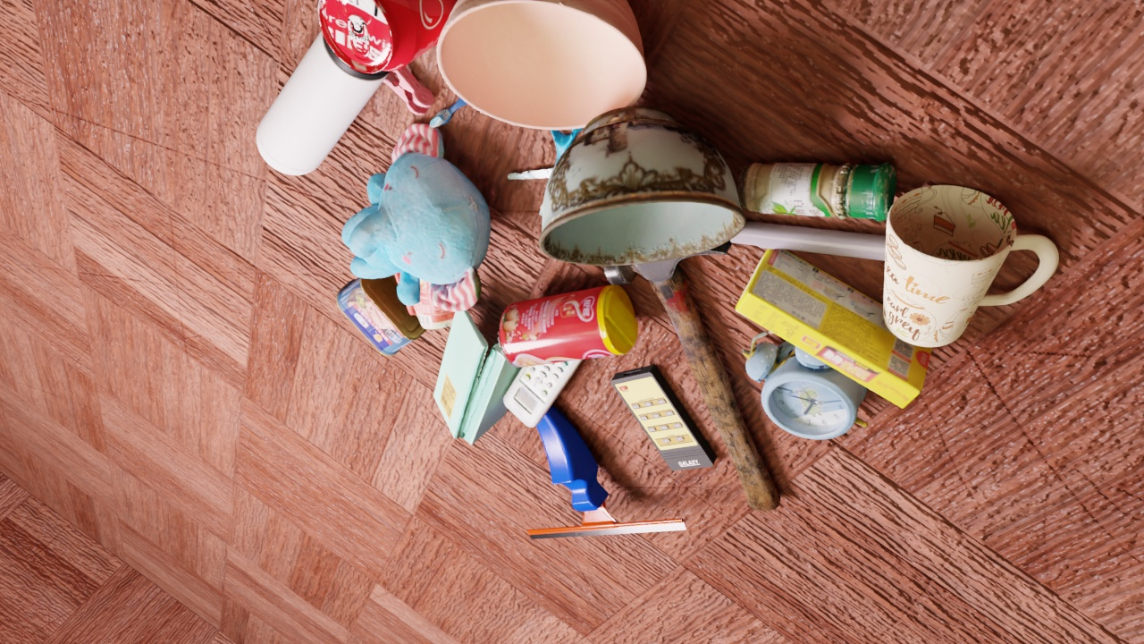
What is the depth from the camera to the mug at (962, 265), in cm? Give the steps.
Opposite edges: (883, 266), (1058, 266)
Real size across the view ~ 12.5 cm
Size in pixels = 1058 - 883 = 175 px
Focal length ~ 820 px
Depth = focal length * real size / size in pixels = 820 * 12.5 / 175 = 58.6 cm
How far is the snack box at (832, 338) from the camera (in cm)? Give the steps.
Opposite edges: (750, 278), (925, 376)
Real size across the view ~ 16.0 cm
Size in pixels = sqrt((925 - 750)**2 + (376 - 278)**2) = 201 px
Depth = focal length * real size / size in pixels = 820 * 16.0 / 201 = 65.3 cm
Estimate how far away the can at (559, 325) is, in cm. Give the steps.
Opposite edges: (498, 336), (637, 319)
Real size across the view ~ 13.6 cm
Size in pixels = sqrt((637 - 498)**2 + (336 - 319)**2) = 140 px
Depth = focal length * real size / size in pixels = 820 * 13.6 / 140 = 79.7 cm
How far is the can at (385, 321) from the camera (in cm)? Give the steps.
Opposite edges: (353, 280), (400, 350)
Real size across the view ~ 9.8 cm
Size in pixels = sqrt((400 - 353)**2 + (350 - 280)**2) = 84 px
Depth = focal length * real size / size in pixels = 820 * 9.8 / 84 = 95.7 cm
